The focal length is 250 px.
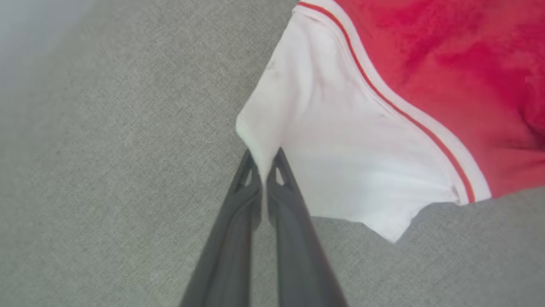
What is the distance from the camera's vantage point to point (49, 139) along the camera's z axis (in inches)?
8.32

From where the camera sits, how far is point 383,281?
6.93 inches

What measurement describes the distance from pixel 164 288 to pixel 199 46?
0.607 feet

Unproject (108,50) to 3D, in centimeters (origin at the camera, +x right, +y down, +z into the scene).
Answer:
(-14.2, -8.9, 20.9)

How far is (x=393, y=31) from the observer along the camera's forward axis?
0.518 feet

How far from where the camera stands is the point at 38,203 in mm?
208

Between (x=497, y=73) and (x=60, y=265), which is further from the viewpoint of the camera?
(x=60, y=265)

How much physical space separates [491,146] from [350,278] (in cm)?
12.5

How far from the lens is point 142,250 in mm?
193

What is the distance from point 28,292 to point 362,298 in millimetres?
266

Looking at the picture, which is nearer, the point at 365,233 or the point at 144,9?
the point at 365,233

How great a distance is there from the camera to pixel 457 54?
0.515ft

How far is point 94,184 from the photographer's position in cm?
20.1

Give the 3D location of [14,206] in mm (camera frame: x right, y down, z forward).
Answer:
(-222, 46, 212)

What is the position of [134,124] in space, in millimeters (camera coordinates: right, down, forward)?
(-109, -23, 198)

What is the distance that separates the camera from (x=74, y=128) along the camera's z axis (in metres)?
0.21

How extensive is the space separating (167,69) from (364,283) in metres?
0.22

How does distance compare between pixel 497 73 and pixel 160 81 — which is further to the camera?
pixel 160 81

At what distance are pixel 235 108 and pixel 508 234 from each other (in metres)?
0.21

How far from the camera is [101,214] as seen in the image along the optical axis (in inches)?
7.82

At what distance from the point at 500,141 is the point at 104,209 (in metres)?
0.28
